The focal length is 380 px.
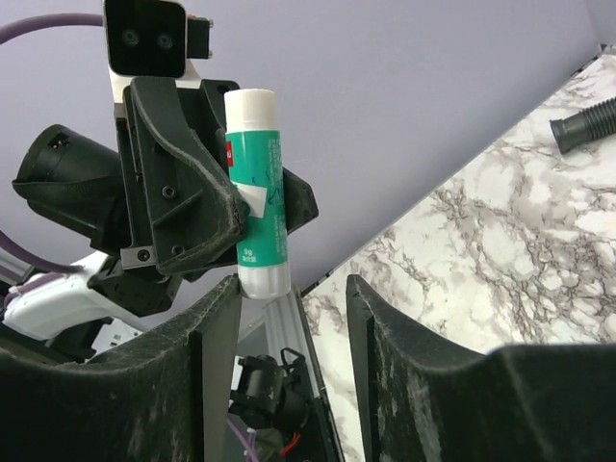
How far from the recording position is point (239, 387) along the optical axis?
516mm

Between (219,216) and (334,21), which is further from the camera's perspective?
(334,21)

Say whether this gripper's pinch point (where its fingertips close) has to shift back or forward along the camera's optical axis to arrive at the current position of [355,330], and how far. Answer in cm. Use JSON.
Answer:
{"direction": "back", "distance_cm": 2.3}

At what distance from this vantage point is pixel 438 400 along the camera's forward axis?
4.9cm

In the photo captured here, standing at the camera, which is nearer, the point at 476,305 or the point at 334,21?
the point at 476,305

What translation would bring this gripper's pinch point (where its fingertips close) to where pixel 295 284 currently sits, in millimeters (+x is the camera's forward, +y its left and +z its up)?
(690, 27, -93)

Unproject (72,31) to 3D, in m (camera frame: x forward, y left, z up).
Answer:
(0.526, 0.337, 0.286)

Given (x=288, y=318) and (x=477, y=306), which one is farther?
(x=288, y=318)

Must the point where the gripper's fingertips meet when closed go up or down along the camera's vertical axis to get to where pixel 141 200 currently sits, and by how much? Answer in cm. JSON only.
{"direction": "up", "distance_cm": 3.7}

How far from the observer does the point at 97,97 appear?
1.884 ft

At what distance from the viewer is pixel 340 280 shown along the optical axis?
74.9 centimetres

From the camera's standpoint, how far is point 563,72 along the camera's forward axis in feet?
2.290

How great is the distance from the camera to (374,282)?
681 millimetres

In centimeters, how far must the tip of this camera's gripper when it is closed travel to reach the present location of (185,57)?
16.0

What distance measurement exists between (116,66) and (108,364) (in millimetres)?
198

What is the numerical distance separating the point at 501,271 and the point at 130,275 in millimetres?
471

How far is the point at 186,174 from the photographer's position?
179mm

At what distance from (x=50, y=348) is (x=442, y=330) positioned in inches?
19.66

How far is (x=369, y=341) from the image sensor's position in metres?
0.097

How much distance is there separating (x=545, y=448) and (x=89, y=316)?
0.435m

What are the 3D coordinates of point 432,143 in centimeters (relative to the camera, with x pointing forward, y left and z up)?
(72.3, -23.4, 17.3)

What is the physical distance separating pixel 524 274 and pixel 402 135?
1.091 feet

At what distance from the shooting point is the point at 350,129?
0.679 meters

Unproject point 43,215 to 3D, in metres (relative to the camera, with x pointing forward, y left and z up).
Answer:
(0.268, 0.192, 0.013)

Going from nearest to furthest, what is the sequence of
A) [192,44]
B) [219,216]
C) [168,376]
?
[168,376] < [219,216] < [192,44]

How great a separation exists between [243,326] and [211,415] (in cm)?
79.8

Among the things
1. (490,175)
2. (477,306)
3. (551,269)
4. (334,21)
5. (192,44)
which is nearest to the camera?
(192,44)
